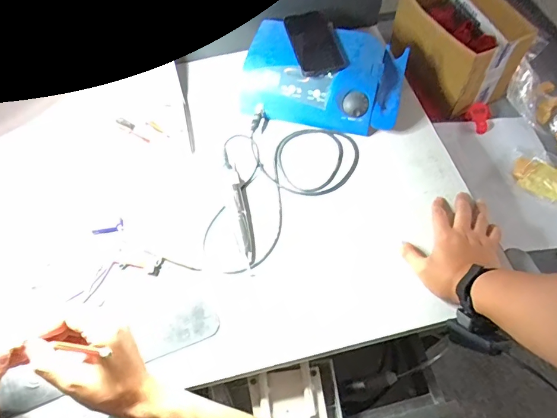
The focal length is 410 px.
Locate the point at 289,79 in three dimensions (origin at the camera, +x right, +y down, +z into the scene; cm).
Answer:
(1.8, -21.8, 68.8)

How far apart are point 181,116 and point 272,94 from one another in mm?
168

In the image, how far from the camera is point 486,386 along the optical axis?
4.296 ft

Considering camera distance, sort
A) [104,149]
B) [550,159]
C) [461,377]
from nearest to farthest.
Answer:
[104,149], [550,159], [461,377]

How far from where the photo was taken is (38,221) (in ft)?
2.023

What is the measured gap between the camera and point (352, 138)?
698 mm

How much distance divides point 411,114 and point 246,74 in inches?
11.85

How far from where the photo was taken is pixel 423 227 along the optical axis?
587 millimetres

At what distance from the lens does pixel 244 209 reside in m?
0.608

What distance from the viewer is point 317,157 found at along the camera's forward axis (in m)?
0.678

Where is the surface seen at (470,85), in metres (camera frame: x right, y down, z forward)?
(0.378, -0.243, 0.798)

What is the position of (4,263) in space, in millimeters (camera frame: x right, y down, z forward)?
(-388, 77, 580)

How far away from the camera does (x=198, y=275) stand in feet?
1.896

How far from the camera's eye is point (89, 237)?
0.613 m

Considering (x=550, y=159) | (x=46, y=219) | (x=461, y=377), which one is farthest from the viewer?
(x=461, y=377)

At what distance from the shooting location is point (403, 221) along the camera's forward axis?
602mm

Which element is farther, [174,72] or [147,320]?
[174,72]

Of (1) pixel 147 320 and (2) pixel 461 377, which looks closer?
(1) pixel 147 320

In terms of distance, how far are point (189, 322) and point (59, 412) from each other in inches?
7.06

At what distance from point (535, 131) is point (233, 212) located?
0.693 metres

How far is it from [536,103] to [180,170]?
79.6 cm

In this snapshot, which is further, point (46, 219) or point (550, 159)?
point (550, 159)

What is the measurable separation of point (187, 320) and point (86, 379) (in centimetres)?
15.8
